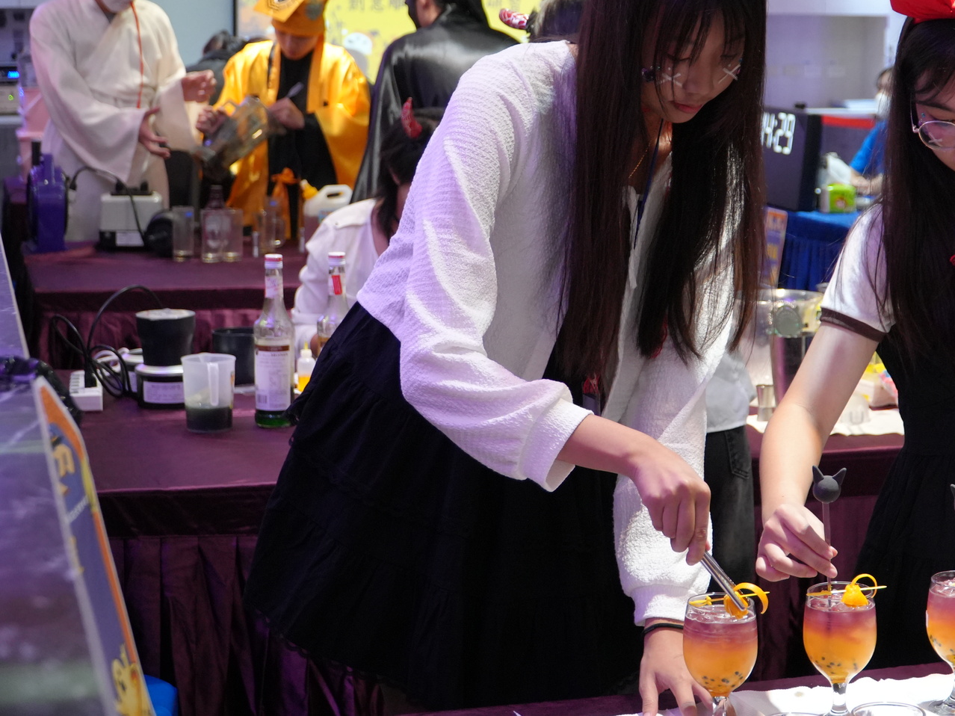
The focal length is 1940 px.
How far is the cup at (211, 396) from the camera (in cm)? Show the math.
Edges: (208, 352), (208, 431)
Real span ≈ 13.6 cm
Apparent span = 431 − 352 = 79 px
Depth = focal length × real span ÷ apparent span = 1940 × 13.6 ÷ 79 = 334.0 cm
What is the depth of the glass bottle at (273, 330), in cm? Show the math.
Edges: (273, 254), (273, 428)
Real span ≈ 30.4 cm
Apparent span = 428 − 254 = 174 px
Depth = focal length × real span ÷ apparent span = 1940 × 30.4 ÷ 174 = 338.9 cm
